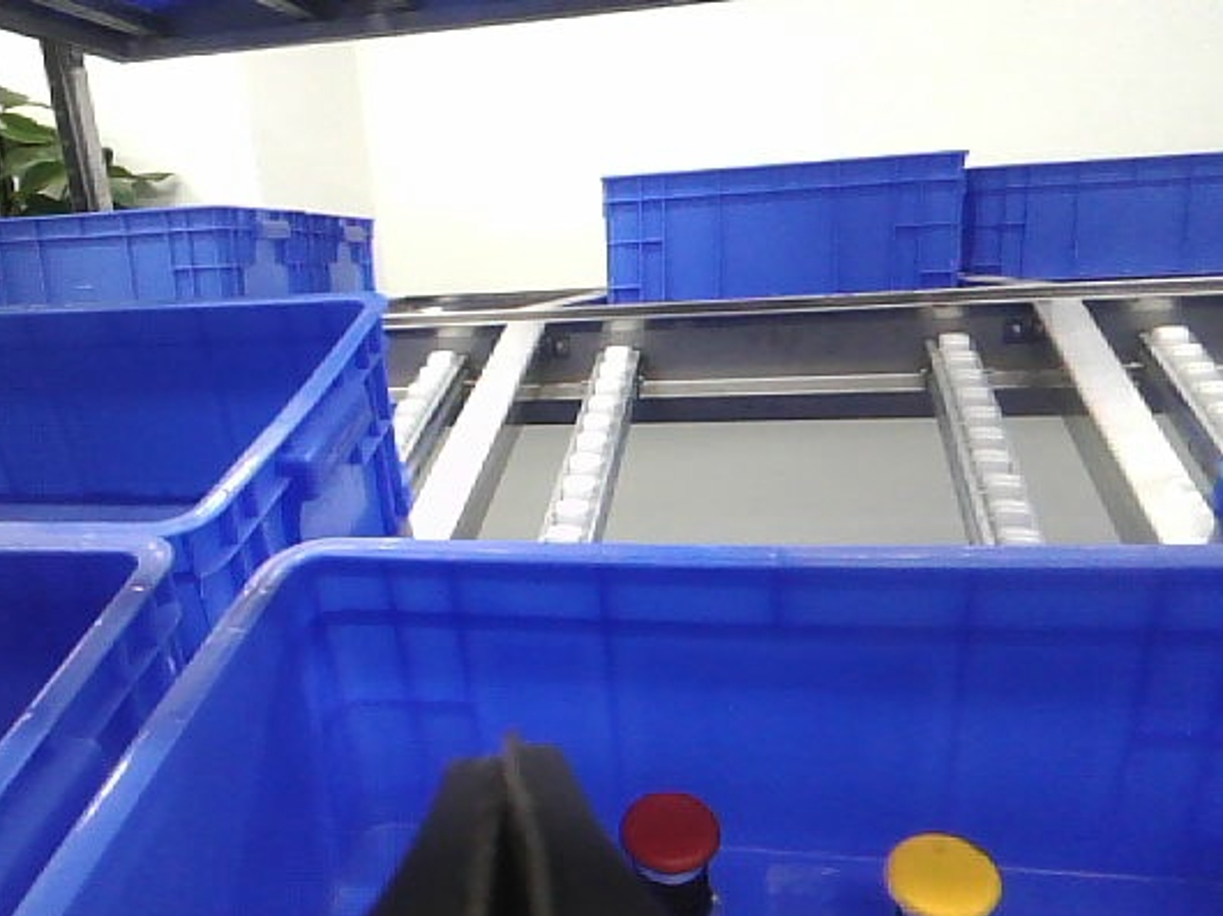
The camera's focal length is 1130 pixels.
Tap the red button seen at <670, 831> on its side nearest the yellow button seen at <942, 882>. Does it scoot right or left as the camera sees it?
left
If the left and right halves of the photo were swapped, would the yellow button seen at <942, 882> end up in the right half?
no
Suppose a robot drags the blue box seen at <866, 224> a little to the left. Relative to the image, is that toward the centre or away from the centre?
toward the centre
